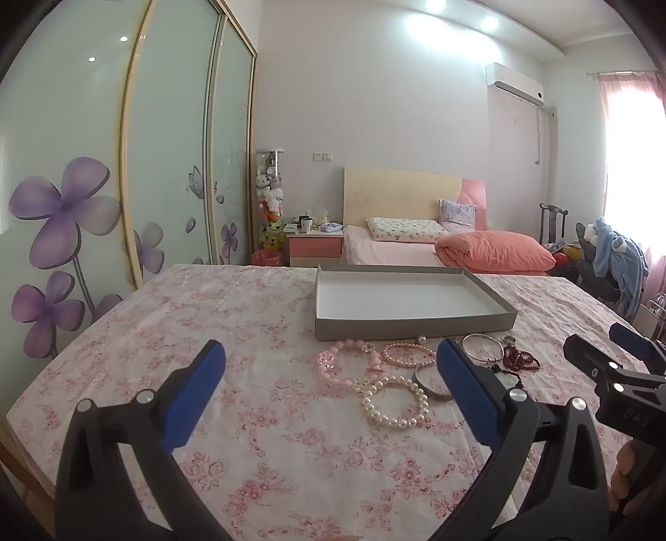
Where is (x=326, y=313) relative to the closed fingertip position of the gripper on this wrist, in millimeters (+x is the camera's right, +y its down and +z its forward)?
(-8, 30, 265)

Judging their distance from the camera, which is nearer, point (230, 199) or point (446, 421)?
point (446, 421)

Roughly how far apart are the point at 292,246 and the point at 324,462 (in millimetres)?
2003

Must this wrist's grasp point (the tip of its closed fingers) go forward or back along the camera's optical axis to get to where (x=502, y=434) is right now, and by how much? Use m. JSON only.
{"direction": "back", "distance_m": 0.079}

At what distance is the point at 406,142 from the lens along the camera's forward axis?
214.5 centimetres

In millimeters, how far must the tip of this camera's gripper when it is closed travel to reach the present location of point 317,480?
131

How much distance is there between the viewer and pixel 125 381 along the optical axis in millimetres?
211

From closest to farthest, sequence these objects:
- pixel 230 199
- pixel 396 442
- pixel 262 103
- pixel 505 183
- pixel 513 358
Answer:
1. pixel 396 442
2. pixel 513 358
3. pixel 230 199
4. pixel 262 103
5. pixel 505 183

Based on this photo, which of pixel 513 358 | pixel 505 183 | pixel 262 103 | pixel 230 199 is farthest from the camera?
pixel 505 183

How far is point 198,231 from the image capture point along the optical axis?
4.536 feet

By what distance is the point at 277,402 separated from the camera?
0.229m

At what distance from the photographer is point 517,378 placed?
241mm

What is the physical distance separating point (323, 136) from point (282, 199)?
2.319 feet

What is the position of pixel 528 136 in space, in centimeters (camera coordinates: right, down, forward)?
(235.1, -161.6, 204.1)

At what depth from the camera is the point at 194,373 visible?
0.254ft

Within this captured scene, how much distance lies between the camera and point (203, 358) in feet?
0.288

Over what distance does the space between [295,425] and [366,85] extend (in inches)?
102.56

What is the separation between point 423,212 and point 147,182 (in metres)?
2.217

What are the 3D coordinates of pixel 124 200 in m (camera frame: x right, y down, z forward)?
(-0.735, -0.253, 0.658)

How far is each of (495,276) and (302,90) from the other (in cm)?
230.8

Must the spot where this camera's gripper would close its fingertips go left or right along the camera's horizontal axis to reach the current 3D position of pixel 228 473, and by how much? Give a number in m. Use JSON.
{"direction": "left", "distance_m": 0.083}

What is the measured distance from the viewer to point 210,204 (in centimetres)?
146.8

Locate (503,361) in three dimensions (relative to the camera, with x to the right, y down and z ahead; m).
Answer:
(0.231, 0.121, 0.272)

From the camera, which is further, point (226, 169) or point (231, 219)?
point (231, 219)

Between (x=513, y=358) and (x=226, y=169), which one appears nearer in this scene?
(x=513, y=358)

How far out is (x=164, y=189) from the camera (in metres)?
0.987

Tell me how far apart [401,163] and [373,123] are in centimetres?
46.9
